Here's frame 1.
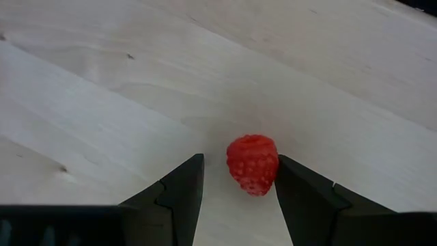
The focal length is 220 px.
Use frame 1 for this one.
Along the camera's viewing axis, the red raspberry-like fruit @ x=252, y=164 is 9.5 centimetres out.
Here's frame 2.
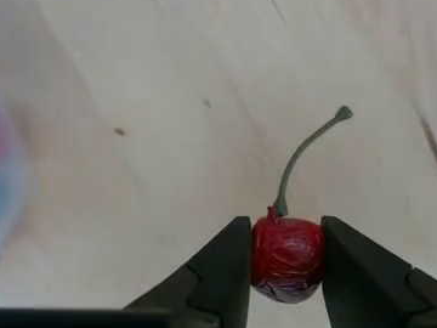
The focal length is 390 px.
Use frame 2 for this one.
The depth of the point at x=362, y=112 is 13.0 centimetres.
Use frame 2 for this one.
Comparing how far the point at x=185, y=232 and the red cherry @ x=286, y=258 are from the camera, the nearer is the red cherry @ x=286, y=258.
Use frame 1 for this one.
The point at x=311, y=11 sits 10.6 centimetres from the camera.
